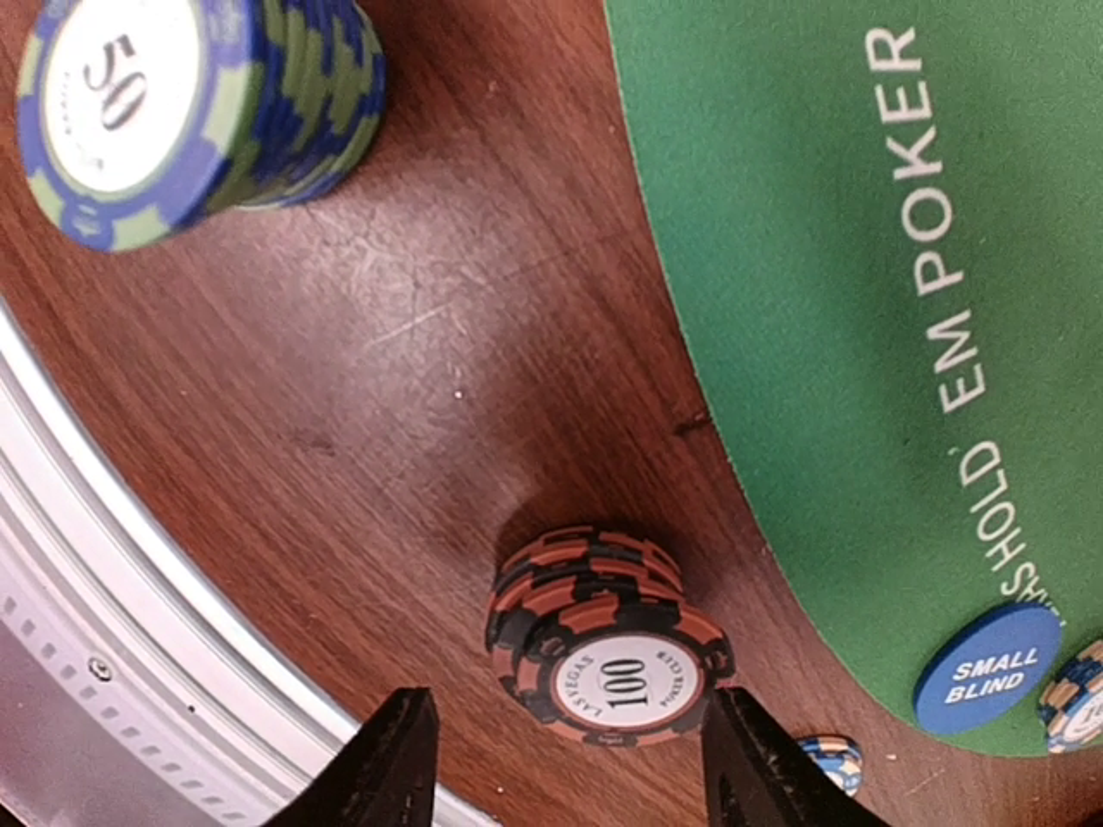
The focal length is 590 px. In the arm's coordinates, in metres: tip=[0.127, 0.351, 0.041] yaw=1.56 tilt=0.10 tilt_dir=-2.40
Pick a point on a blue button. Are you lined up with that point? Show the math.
Blue button: pixel (1002, 655)
Where the gripper would land: (571, 705)
Error right in the picture ~ 0.114 m
Error up in the picture ~ -0.020 m, ignoring height (the point only appears above the landing spot because of the viewpoint)
Picture right, in the arm's axes = (cos(yaw), sin(yaw)) = (cos(1.56), sin(1.56)) = (0.011, 1.000)
Picture up, in the arm's axes = (-sin(yaw), cos(yaw)) = (-1.000, 0.011)
Move = error right * picture right + error up * picture up = 0.114 * (0.011, 1.000) + (-0.020) * (-1.000, 0.011) = (0.021, 0.114) m
Target = tip + move = (0.127, 0.351) + (0.021, 0.114) = (0.148, 0.465) m
Length of the move = sqrt(0.021**2 + 0.114**2) = 0.116 m
Lined up (within 0.02 m)? 0.116 >= 0.02, so no
